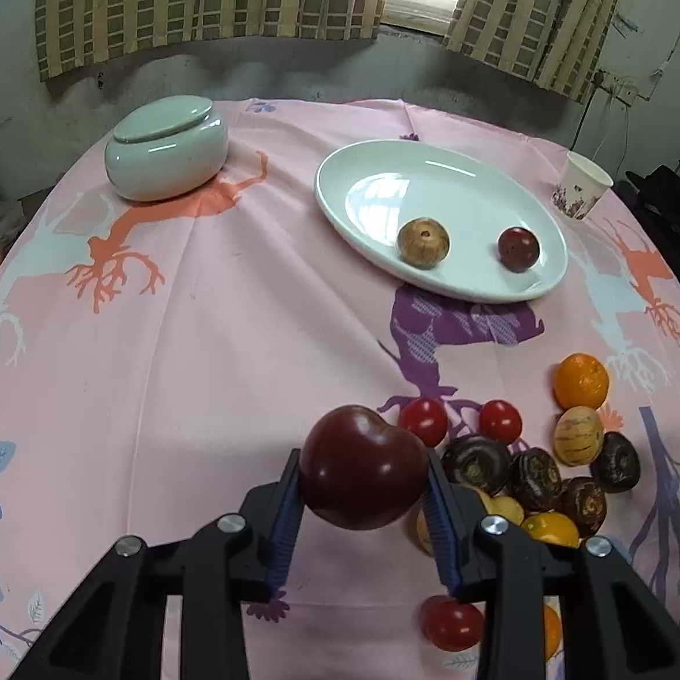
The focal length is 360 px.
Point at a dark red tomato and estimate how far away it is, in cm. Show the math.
Location: (424, 418)
Opposite edges: (406, 405), (446, 433)
Apparent span = sqrt((446 - 406)^2 + (433 - 405)^2) = 49 px
Real span ≈ 2.8 cm
Depth = focal length * real span / apparent span = 360 * 2.8 / 49 = 20.6 cm
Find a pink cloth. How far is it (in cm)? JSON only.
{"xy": [145, 363], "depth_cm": 20.3}
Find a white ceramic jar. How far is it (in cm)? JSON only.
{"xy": [170, 144], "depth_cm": 24.5}
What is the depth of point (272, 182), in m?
0.321
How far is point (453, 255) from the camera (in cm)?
30.1
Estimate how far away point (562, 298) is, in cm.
30.9
